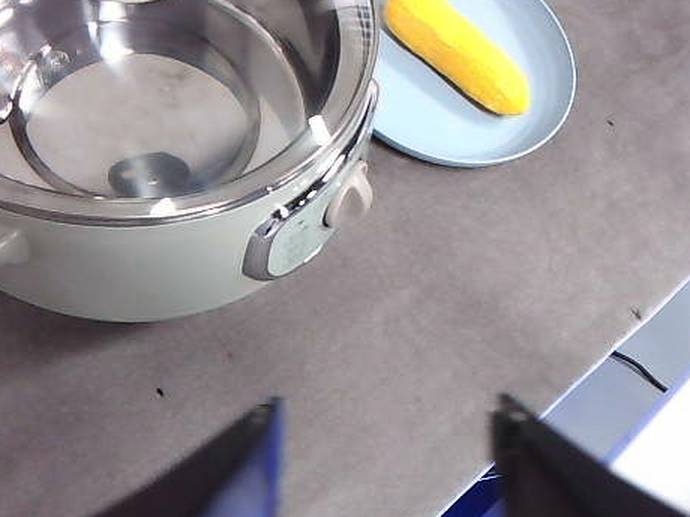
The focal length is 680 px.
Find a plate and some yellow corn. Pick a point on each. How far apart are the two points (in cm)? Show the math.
Plate: at (428, 119), depth ≈ 49.0 cm
Yellow corn: at (422, 17), depth ≈ 48.7 cm
Offset across the image ≈ 7.2 cm
Depth offset = 49.0 − 48.7 = 0.3 cm
Total distance = √(offset across the image² + depth offset²) = √(7.2² + 0.3²) = 7.2 cm
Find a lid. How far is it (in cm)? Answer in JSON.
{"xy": [81, 89], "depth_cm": 39.6}
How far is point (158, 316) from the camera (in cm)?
36.3
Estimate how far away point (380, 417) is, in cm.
40.5
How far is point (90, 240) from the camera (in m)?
0.283
